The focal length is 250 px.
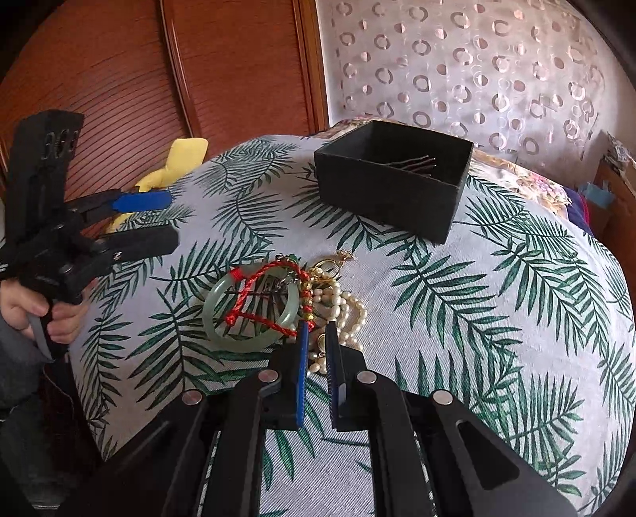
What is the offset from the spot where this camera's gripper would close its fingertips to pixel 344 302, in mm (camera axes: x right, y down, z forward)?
(17, -15, 27)

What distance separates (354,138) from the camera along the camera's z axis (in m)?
0.239

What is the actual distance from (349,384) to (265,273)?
113mm

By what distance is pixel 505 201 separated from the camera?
0.218 meters

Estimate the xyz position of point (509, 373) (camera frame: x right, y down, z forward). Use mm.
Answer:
(119, 65, 106)

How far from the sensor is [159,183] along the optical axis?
20.23 inches

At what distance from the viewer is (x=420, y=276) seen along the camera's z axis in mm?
166

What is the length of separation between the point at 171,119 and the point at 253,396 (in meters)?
0.968

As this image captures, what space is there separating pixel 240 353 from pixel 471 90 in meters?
2.073

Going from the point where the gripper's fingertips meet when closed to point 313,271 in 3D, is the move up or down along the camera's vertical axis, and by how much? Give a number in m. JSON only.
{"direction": "up", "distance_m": 0.034}

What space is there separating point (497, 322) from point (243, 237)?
22.1 centimetres

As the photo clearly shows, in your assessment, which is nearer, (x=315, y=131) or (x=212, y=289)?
(x=212, y=289)

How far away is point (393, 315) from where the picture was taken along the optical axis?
149 mm

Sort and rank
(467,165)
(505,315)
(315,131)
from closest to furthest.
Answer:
(505,315) < (467,165) < (315,131)

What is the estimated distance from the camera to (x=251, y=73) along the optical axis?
2.563 feet

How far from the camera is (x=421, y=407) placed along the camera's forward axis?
6.8cm

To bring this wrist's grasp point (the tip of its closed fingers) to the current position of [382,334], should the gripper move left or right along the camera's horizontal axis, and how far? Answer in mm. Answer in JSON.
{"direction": "right", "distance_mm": 38}

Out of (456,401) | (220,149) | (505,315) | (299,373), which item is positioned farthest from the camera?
(220,149)

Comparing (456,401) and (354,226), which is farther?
(354,226)

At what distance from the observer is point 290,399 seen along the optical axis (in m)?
0.073

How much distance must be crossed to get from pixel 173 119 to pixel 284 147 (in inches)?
25.53

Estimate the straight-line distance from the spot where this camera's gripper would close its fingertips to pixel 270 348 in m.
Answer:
0.035

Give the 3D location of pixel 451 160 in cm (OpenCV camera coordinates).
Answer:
(14.8, -11.9, 22.2)

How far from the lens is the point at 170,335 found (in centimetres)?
15.5

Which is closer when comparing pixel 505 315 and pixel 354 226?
pixel 505 315

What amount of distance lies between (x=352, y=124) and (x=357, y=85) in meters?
0.979

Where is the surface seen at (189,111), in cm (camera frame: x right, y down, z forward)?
(-46.6, -57.1, 66.3)
